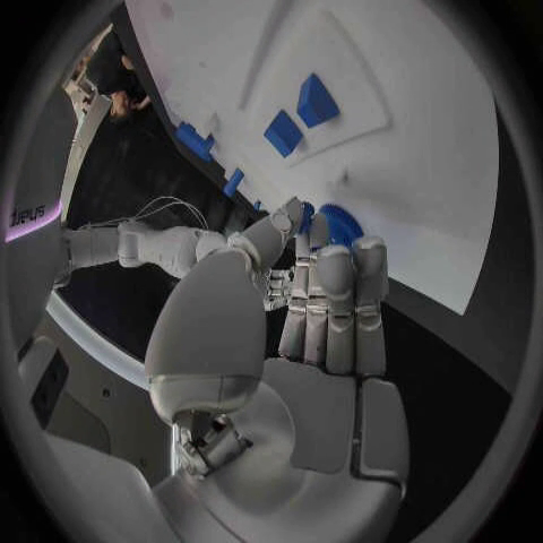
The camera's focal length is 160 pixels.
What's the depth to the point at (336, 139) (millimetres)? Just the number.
73
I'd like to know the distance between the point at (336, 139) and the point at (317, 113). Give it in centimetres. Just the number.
2.7
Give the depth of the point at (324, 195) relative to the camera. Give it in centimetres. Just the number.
14.7
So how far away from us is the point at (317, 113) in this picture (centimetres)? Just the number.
5.4
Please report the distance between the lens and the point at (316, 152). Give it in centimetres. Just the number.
9.4
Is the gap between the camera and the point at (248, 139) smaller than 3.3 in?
no
